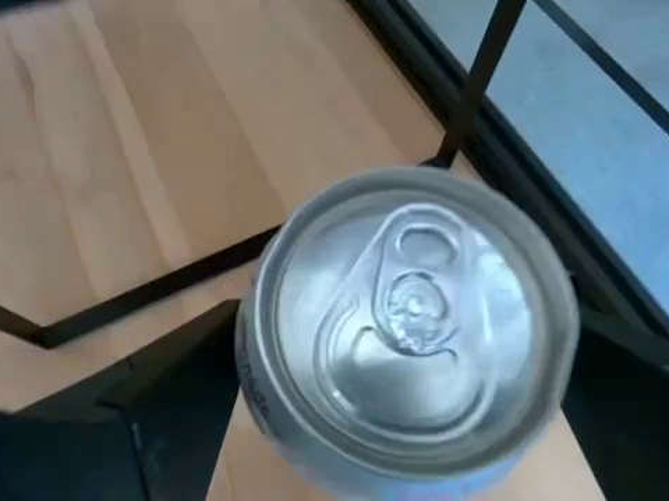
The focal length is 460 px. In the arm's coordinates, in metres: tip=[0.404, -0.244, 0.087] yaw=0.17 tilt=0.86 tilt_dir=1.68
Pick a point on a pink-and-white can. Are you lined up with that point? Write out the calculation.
Pink-and-white can: at (411, 301)
Going straight down, the gripper lands at: (391, 327)
Offset right in the image ≈ -0.001 m
Offset up in the image ≈ -0.004 m
Image right, in the arm's axes = (cos(yaw), sin(yaw)) = (cos(0.17), sin(0.17)) = (0.986, 0.169)
Image up, in the arm's axes = (-sin(yaw), cos(yaw)) = (-0.169, 0.986)
Move = offset right * image right + offset up * image up = -0.001 * (0.986, 0.169) + (-0.004) * (-0.169, 0.986) = (0.000, -0.004) m
Goal = tip + move = (0.404, -0.244) + (0.000, -0.004) = (0.404, -0.248) m
Length of the move = sqrt(0.000^2 + (-0.004)^2) = 0.004 m
Lined up (within 0.02 m)? 0.004 < 0.02, so yes
